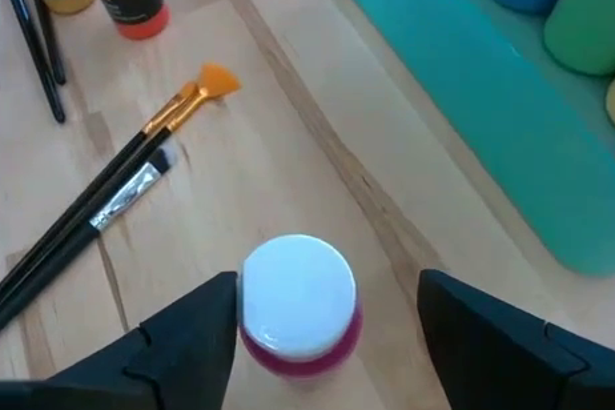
Please report the left/right offset of the magenta bottle near column 300, row 309 from the gripper.

left 0.009 m

Tell me how far into the scene the magenta bottle near column 300, row 309 sits, measured from the camera.

0.090 m

